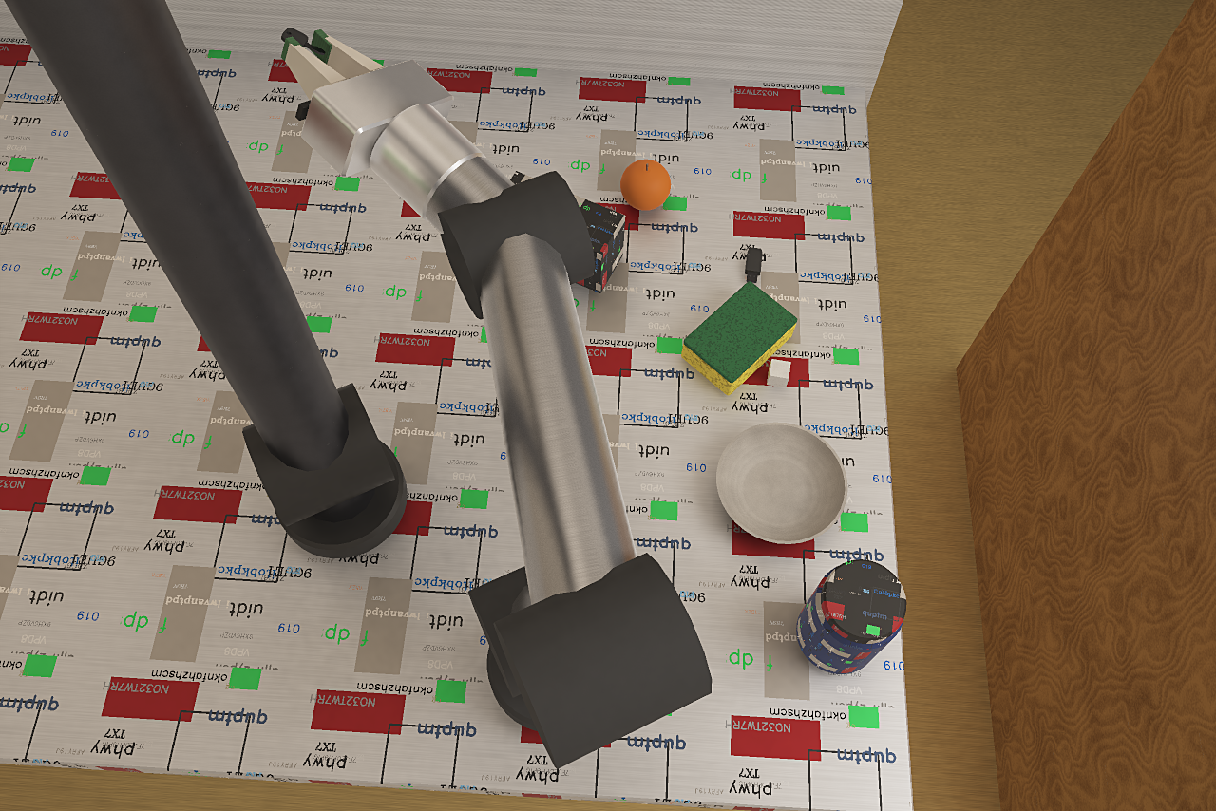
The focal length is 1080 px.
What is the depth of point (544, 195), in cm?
86.5
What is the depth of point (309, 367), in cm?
87.6
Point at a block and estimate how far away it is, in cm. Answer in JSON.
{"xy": [778, 373], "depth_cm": 118.2}
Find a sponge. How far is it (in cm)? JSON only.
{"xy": [738, 337], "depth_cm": 118.4}
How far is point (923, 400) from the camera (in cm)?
204.4
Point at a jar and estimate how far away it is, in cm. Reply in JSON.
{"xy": [851, 616], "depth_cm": 95.5}
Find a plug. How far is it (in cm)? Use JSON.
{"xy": [753, 264], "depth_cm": 125.9}
